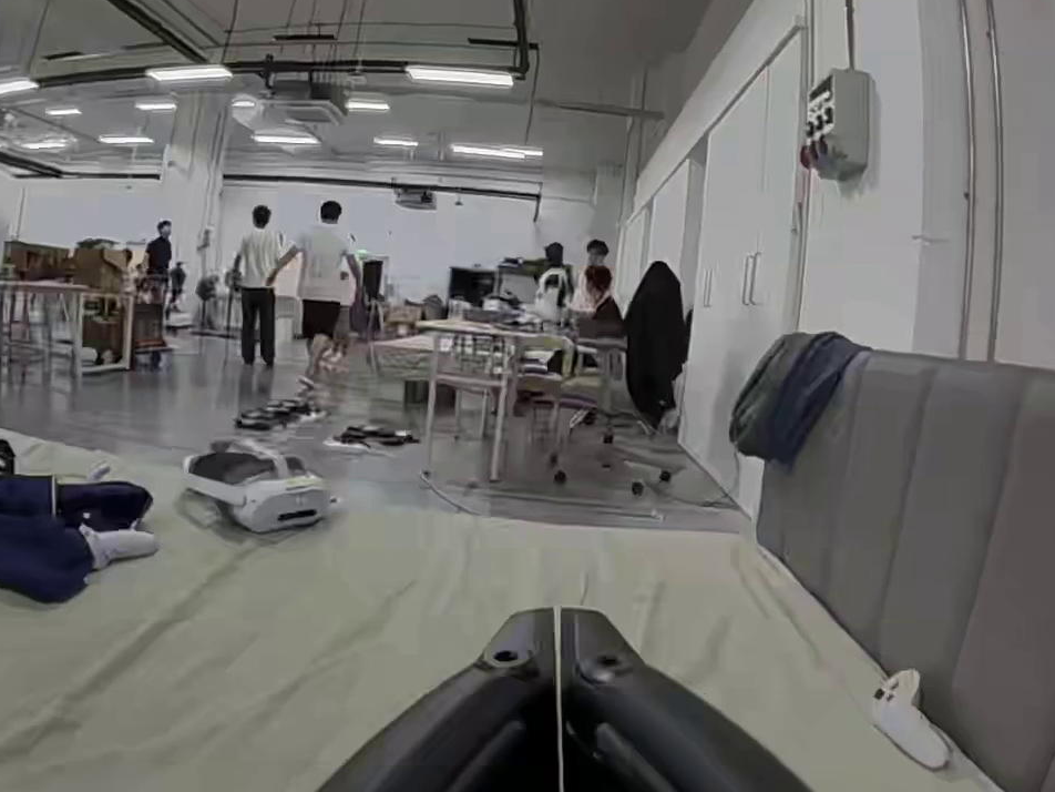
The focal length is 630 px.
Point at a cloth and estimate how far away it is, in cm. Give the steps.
Location: (795, 377)
Opposite edges: (748, 455), (823, 333)
Size in pixels = √((823 − 748)² + (455 − 333)²) = 143 px
True size ≈ 23.3 cm
Depth = focal length × true size / size in pixels = 630 × 23.3 / 143 = 102.7 cm
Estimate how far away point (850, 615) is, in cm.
73.1
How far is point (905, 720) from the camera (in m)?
0.487
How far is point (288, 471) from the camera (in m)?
0.954
